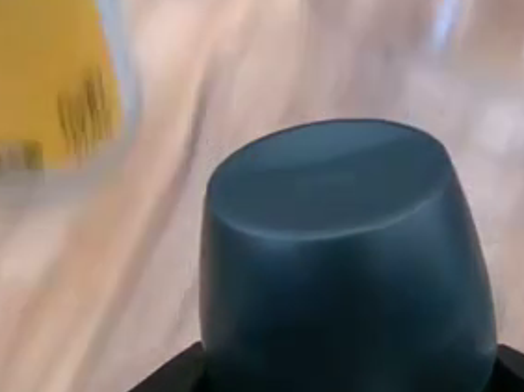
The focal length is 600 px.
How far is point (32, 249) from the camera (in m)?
0.279
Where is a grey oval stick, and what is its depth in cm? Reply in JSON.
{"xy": [348, 333], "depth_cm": 7.5}
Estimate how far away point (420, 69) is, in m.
0.340
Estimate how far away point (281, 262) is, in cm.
7.4
